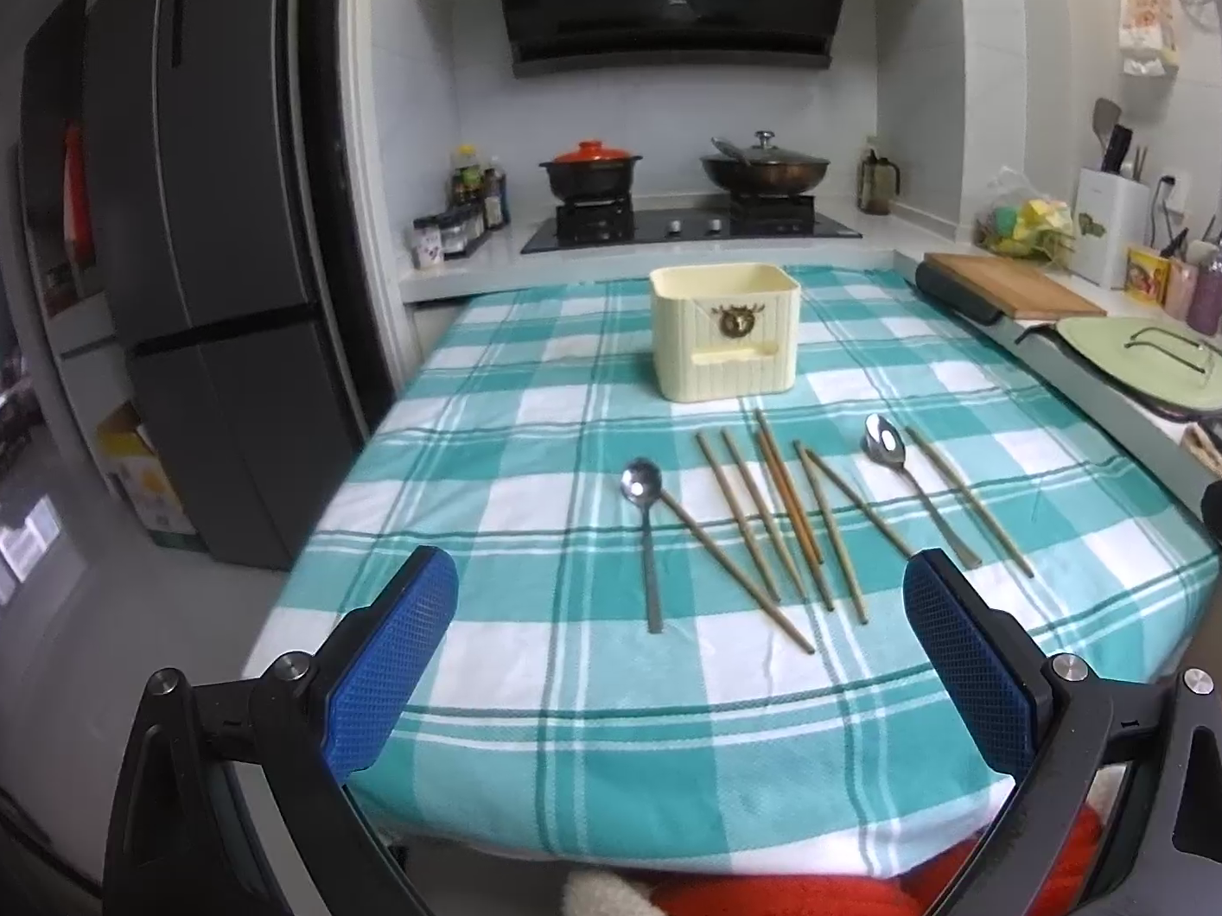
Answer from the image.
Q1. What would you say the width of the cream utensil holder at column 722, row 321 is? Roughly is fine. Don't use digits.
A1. Sixteen centimetres

